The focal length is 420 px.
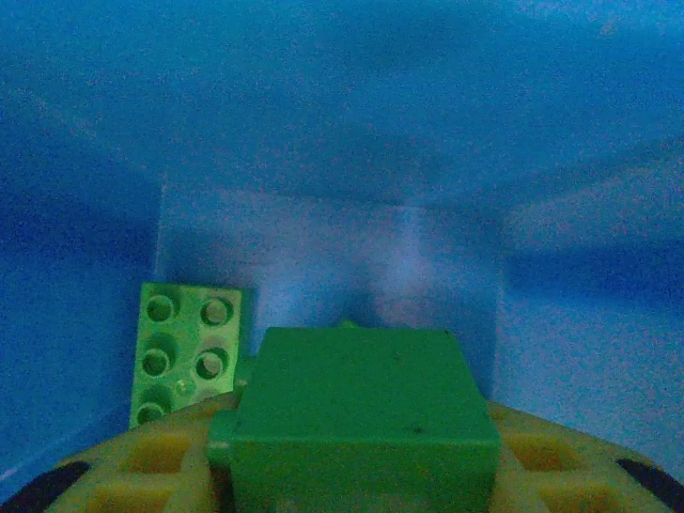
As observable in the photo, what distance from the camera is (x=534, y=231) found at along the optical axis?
130 mm

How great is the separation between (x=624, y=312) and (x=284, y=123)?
8.6cm

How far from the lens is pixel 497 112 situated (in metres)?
0.072

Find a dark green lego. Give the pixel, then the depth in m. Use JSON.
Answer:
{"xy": [363, 412], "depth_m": 0.058}

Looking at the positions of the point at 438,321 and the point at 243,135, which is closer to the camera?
the point at 243,135

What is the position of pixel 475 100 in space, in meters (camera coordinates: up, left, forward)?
(0.026, -0.022, 0.069)

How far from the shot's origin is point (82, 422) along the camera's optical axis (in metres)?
0.118

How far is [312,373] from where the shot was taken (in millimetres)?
66

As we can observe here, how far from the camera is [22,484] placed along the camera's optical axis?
98mm

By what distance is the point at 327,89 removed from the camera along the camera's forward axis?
0.229 feet

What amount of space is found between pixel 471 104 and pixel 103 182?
98mm

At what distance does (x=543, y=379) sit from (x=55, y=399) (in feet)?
0.442

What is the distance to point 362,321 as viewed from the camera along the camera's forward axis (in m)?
0.150

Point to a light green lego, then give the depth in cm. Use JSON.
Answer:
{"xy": [185, 351], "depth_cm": 12.7}

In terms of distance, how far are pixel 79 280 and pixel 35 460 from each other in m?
0.045

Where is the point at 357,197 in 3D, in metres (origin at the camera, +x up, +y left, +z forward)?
(0.021, -0.005, 0.140)

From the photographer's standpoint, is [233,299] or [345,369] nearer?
[345,369]

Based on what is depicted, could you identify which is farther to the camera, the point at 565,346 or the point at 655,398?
the point at 565,346

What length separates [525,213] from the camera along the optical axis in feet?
0.445
